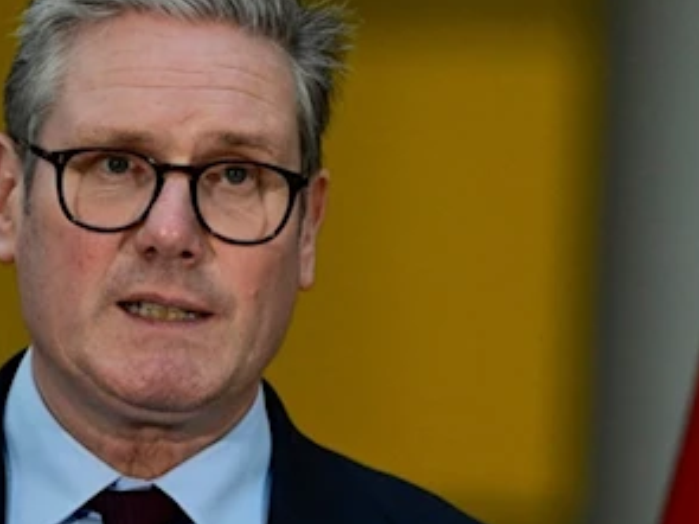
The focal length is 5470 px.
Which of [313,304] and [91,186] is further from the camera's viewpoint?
[313,304]

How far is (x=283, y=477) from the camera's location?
4573mm

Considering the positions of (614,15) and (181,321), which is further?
(614,15)

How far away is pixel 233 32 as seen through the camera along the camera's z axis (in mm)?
4373

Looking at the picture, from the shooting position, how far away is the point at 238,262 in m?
4.28

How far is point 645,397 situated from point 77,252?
3.67 meters

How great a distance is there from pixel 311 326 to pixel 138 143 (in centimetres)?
391

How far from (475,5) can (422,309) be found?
46 centimetres

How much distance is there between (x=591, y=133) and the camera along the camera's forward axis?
804cm

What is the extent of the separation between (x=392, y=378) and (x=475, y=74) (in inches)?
18.6

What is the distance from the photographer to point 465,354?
8.13m

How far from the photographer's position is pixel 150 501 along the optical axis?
14.3 feet

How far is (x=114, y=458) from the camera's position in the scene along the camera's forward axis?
4.39 meters

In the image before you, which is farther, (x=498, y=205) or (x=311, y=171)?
(x=498, y=205)

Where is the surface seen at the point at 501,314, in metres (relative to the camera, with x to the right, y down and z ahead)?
(0.22, 0.08, 8.10)

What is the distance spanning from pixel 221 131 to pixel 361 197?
3.86m

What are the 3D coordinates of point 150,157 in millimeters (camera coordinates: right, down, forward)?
(-155, -81, 4265)

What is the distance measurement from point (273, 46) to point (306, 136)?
10cm

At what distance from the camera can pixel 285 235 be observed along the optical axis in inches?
171

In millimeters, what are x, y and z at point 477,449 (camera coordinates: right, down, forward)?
(189, 277, 8101)

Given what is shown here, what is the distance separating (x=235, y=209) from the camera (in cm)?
430
